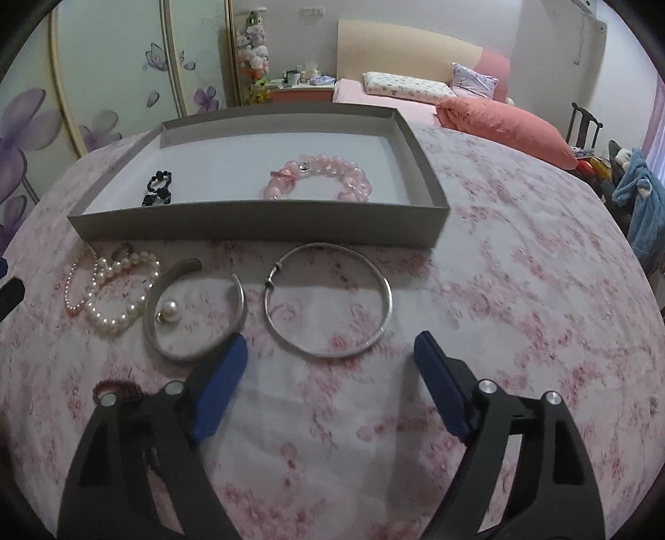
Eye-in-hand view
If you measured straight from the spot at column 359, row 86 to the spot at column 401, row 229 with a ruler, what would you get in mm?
1887
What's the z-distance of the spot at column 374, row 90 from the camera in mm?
1358
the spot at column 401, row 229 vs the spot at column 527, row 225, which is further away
spot at column 527, row 225
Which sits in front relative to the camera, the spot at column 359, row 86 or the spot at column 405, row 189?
spot at column 405, row 189
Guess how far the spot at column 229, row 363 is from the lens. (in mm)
91
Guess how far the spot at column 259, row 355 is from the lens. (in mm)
117
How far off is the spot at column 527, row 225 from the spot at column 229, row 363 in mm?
258
